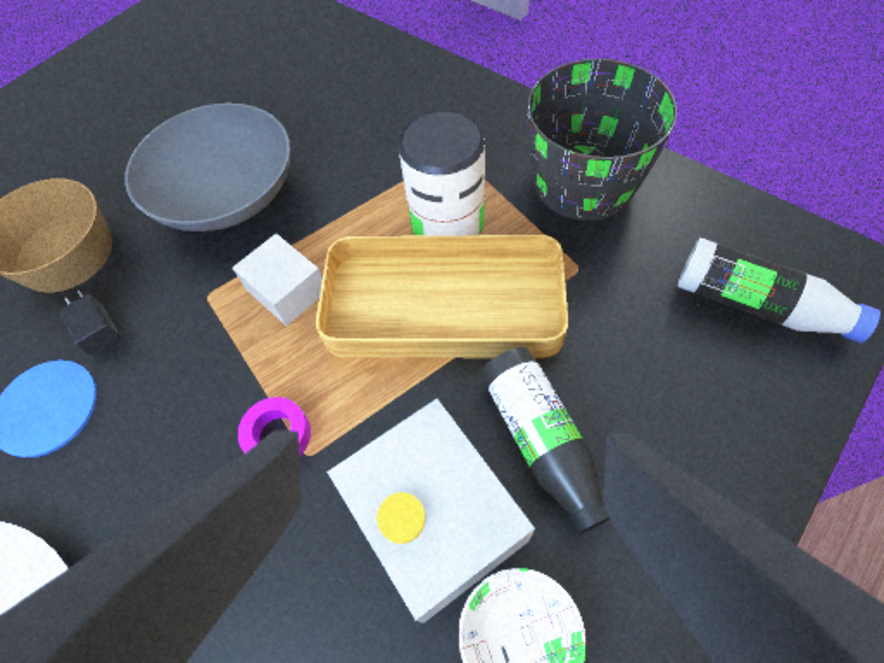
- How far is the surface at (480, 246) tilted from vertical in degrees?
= 1
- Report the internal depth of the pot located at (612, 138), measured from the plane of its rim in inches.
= 3.7
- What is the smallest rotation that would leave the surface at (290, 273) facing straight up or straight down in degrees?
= 0
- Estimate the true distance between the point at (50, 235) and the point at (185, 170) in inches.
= 6.0
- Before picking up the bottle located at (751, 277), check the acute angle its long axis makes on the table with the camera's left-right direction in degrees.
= 28
